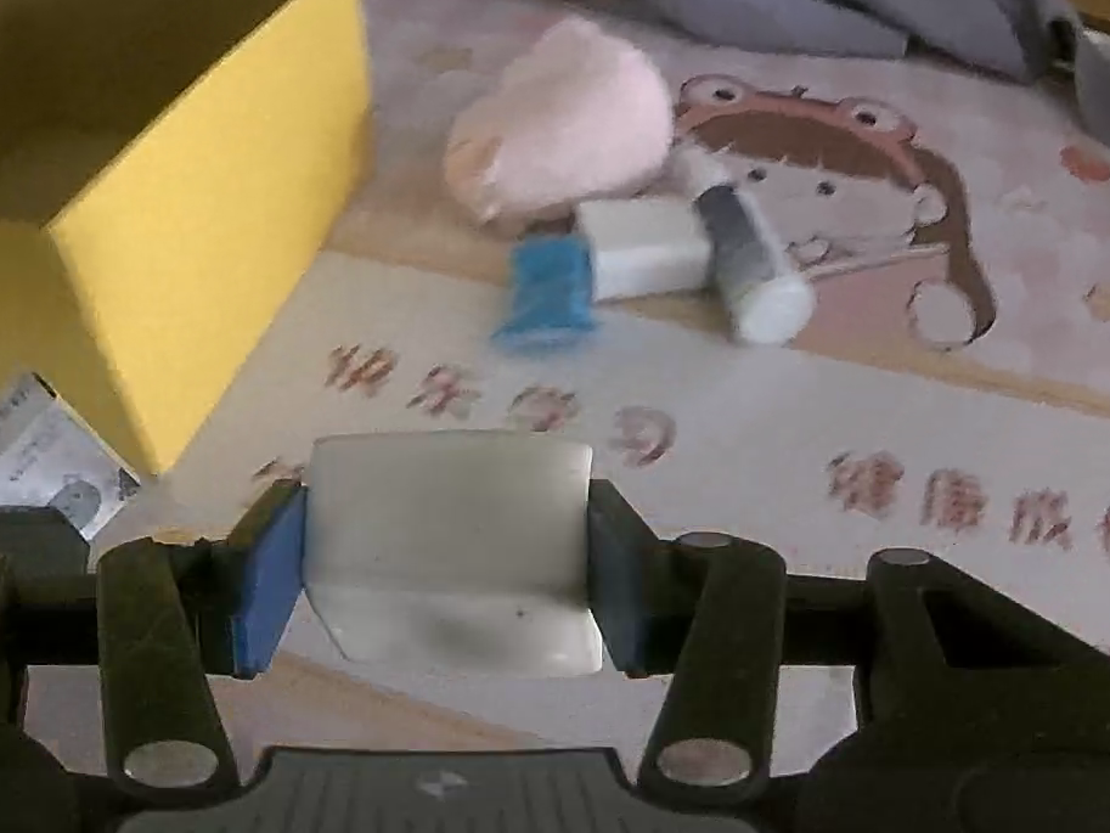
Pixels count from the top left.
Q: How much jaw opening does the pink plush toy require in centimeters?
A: 7.6 cm
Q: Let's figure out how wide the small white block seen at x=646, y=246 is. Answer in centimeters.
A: 5.2 cm
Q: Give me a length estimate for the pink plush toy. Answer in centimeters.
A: 10.8 cm
